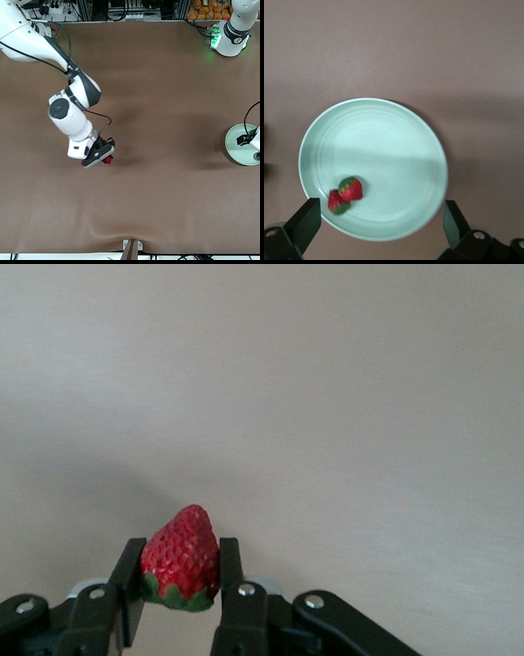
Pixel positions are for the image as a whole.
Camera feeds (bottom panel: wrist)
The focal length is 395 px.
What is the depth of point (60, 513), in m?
0.26
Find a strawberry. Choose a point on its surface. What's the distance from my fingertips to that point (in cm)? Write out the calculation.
Where the fingertips would meet: pixel (183, 562), depth ≈ 16.4 cm
Strawberry: pixel (180, 559), depth ≈ 14.0 cm
Ahead = object depth − fingertip depth = 14.0 − 16.4 = -2.4 cm
Right of the fingertips ≈ 0.1 cm
Down from the fingertips ≈ -1.0 cm
Distance = √(ahead² + right² + down²) = √((-2.4)² + 0.1² + (-1.0)²) = 2.6 cm
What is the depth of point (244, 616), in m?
0.11
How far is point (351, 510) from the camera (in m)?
0.23
